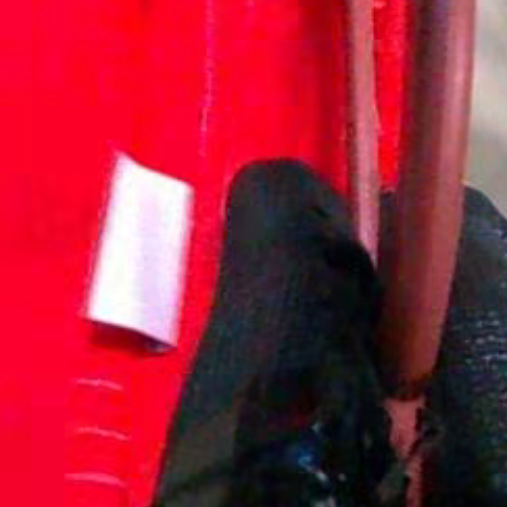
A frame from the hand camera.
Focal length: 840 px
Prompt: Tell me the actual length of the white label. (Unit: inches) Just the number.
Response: 1.2

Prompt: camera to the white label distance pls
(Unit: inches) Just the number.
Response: 6.3

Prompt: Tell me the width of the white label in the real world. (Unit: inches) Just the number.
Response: 0.6

